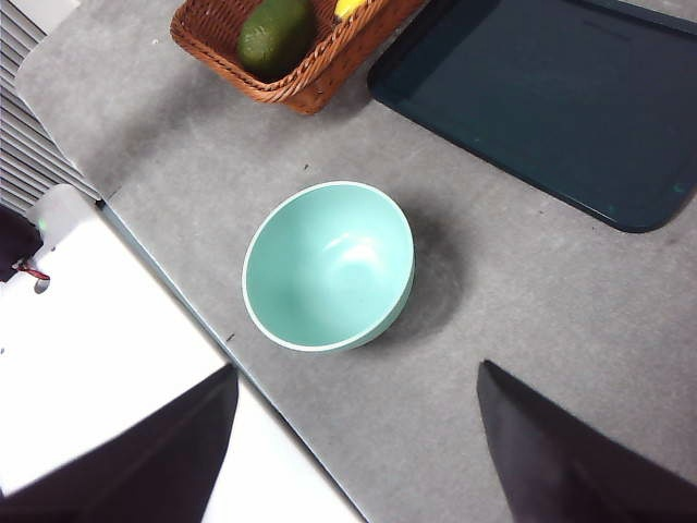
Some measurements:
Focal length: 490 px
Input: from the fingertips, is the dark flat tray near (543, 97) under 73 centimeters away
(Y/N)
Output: Y
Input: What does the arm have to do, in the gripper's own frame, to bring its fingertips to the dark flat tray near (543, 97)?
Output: right by 14.0 centimeters; up by 5.2 centimeters; forward by 28.5 centimeters
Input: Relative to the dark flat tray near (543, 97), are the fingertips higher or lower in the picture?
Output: lower
